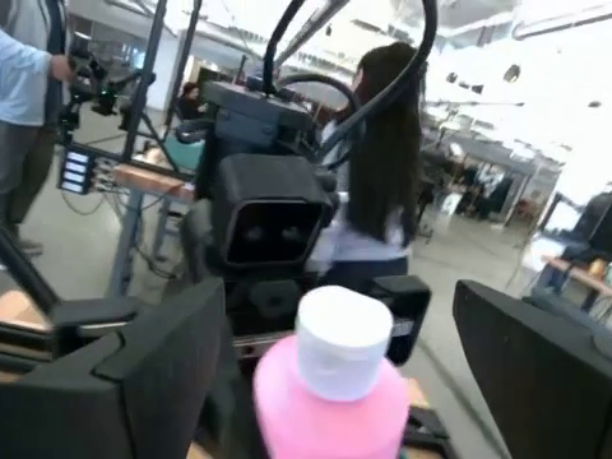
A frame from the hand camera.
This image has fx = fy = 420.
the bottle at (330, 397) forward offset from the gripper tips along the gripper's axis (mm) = 8
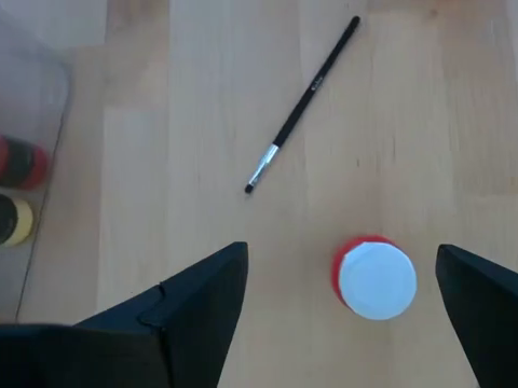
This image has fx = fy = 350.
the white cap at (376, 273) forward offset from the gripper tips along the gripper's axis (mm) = 10
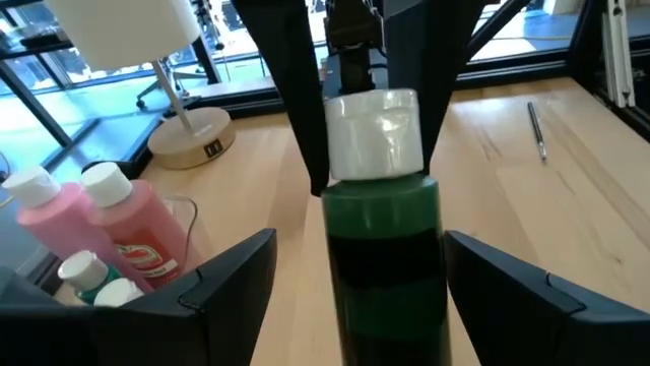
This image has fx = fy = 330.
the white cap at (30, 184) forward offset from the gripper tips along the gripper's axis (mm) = 139
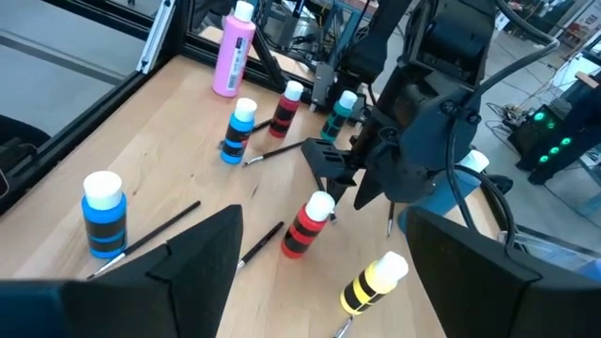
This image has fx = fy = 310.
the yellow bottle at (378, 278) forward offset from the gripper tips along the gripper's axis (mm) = 156
